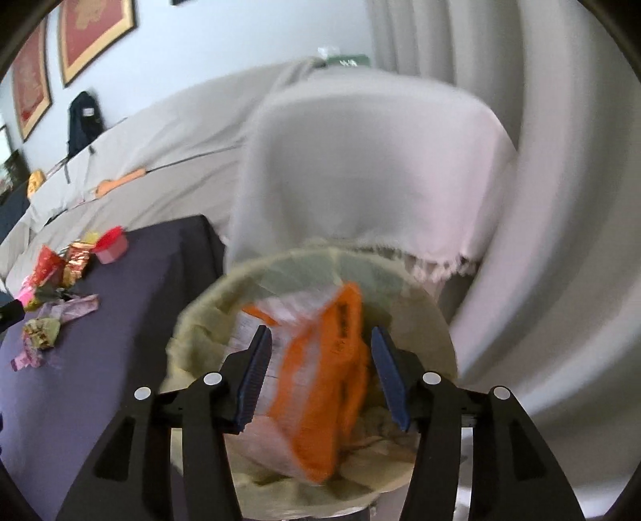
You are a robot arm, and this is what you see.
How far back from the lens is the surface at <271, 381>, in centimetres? 17.0
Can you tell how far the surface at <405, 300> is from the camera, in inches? 7.3
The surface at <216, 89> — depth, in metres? 0.639
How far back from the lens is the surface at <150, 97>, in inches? 29.9
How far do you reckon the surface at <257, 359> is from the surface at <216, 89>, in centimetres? 92.7
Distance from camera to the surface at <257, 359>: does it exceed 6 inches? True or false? False.
